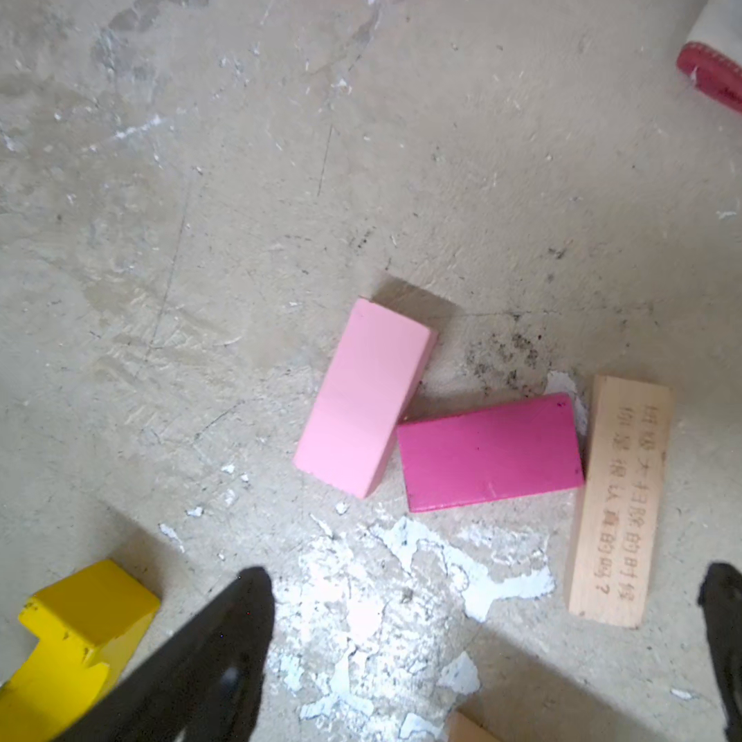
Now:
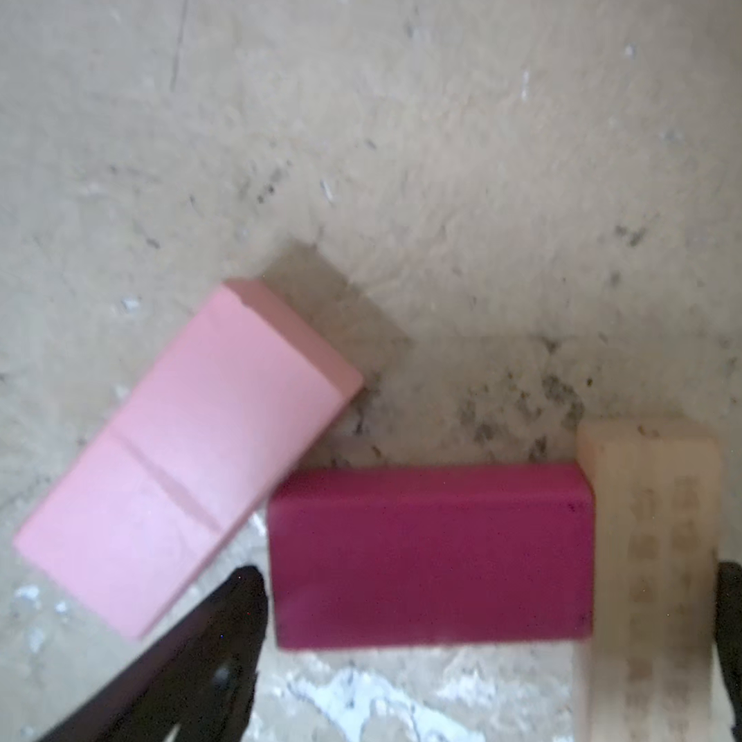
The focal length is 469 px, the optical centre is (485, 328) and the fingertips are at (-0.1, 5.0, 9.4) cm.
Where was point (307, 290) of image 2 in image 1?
[382, 292]
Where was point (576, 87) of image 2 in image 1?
[522, 178]
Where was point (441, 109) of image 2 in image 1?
[451, 194]
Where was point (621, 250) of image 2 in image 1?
[553, 261]
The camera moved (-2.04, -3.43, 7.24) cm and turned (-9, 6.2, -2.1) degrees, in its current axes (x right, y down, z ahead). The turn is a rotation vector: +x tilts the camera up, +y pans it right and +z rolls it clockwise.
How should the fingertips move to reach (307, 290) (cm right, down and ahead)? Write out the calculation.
In image 1: (382, 292)
Lens distortion: small
With the camera's turn undone = (382, 292) rotated by (9, -6.2, 2.1) degrees = (327, 209)
Shift in y = 209 - 290 = -81 px
Pixels from centre = 209 - 328 = -119 px
Depth = (focal length * move down - pixels from centre * move ahead) / shift = (469 * (-3.43) - (-119) * 7.24) / (-81) = (-1608.67 - (-861.56)) / (-81) = -747.11 / (-81) = 9.2 cm
Right of the camera = (x - centre x) * depth / focal length = (307 - 485) * 9.2 / 469 = -3.5 cm
Down from the camera = (y - centre y) * depth / focal length = (290 - 328) * 9.2 / 469 = -0.7 cm
From the fingertips = (right, down, depth) - fingertips = (-3.5, -0.7, 9.2) - (-0.1, 5.0, 9.4) = (-3.4, -5.7, -0.2) cm
If I closed now, would that point be between the fingertips? no
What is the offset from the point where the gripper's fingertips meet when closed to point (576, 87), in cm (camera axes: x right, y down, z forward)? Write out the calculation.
In image 1: (522, 178)
Lens distortion: small
With the camera's turn undone = (522, 178) rotated by (9, -6.2, 2.1) degrees = (479, 93)
Shift in x = 479 - 576 = -97 px
Pixels from centre = 479 - 485 = -6 px
Depth = (focal length * move right - pixels from centre * move ahead) / shift = (469 * (-2.04) - (-6) * 7.24) / (-97) = (-956.76 - (-43.44)) / (-97) = -913.32 / (-97) = 9.4 cm
Right of the camera ≈ 1.8 cm
Down from the camera ≈ -4.6 cm
From the fingertips = (right, down, depth) - fingertips = (1.8, -4.6, 9.4) - (-0.1, 5.0, 9.4) = (1.9, -9.6, 0.0) cm
If I closed now, would that point be between the fingertips? no
